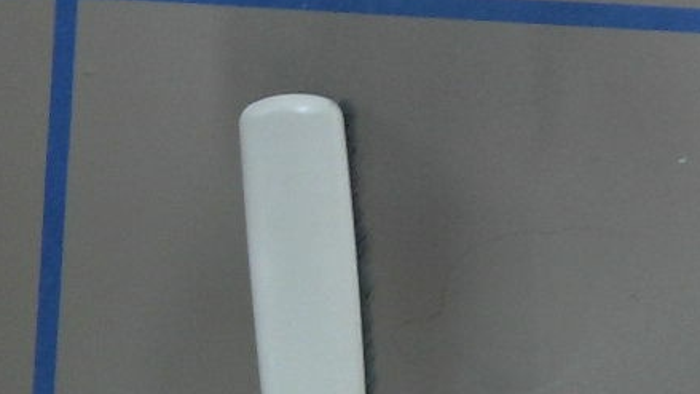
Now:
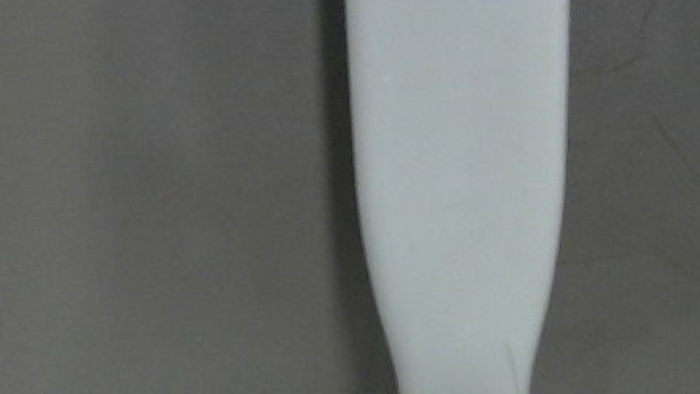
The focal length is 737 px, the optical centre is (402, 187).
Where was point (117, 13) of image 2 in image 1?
[151, 296]
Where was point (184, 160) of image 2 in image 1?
[188, 376]
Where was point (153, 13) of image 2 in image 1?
[171, 295]
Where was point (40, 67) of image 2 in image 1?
[109, 326]
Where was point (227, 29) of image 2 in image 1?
[211, 303]
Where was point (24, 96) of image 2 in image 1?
[100, 342]
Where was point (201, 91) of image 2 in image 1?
[197, 337]
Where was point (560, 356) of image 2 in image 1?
out of view
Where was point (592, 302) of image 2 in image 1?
out of view
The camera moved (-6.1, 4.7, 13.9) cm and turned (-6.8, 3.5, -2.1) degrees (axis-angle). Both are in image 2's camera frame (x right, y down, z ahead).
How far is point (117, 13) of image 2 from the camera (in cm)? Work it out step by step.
Match in image 1: (151, 296)
Lens distortion: small
Corrected for the turn = (151, 296) rotated by (6.8, -3.5, 2.1) degrees = (100, 199)
Shift in y = 199 - 13 = 186 px
Pixels from centre = 199 - 187 = 12 px
Depth = (focal length * move down - pixels from centre * move ahead) / shift = (737 * 4.7 - 12 * 13.9) / 186 = (3463.9 - 166.8) / 186 = 3297.1 / 186 = 17.7 cm
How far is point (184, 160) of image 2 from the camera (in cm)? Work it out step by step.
Match in image 1: (188, 376)
Lens distortion: small
Corrected for the turn = (188, 376) rotated by (6.8, -3.5, 2.1) degrees = (138, 279)
Shift in y = 279 - 160 = 119 px
Pixels from centre = 279 - 187 = 92 px
Depth = (focal length * move down - pixels from centre * move ahead) / shift = (737 * 4.7 - 92 * 13.9) / 119 = (3463.9 - 1278.8) / 119 = 2185.1 / 119 = 18.4 cm
